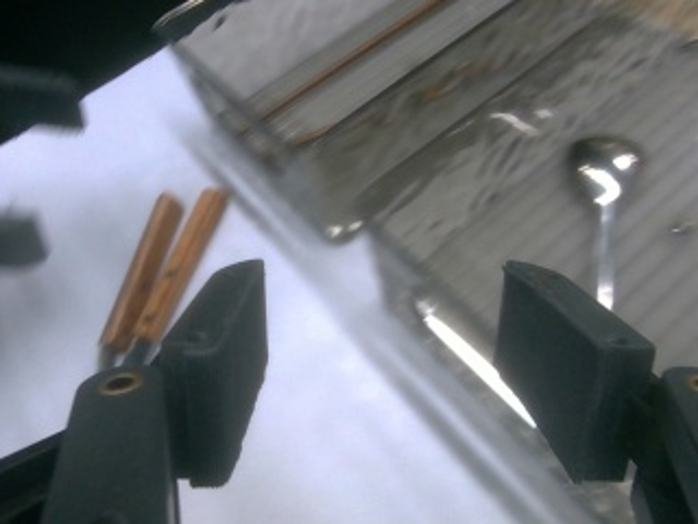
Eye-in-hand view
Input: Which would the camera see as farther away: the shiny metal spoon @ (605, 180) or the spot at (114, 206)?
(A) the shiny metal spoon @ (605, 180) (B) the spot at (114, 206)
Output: (B)
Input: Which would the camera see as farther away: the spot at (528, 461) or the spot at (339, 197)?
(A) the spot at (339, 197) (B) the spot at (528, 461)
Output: (A)
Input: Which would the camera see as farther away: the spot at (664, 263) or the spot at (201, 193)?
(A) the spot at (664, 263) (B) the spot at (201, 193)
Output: (B)
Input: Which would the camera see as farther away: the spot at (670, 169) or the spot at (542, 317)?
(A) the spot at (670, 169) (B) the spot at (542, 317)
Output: (A)
